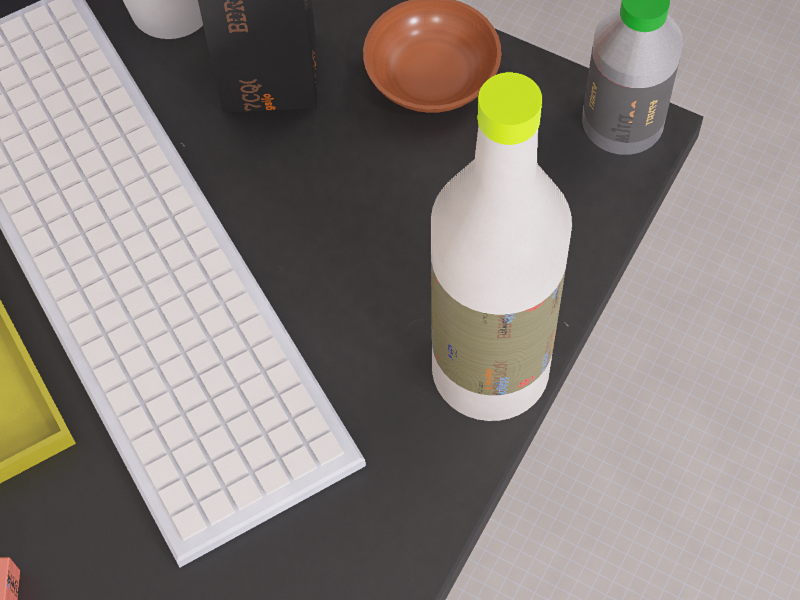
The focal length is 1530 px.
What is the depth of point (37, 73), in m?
1.082
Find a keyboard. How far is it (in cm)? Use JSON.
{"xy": [152, 293], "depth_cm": 99.9}
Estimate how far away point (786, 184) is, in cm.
177.5
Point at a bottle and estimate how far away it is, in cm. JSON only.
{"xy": [498, 262], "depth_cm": 79.7}
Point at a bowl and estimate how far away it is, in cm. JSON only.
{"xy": [431, 54], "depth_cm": 109.8}
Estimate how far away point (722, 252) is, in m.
1.735
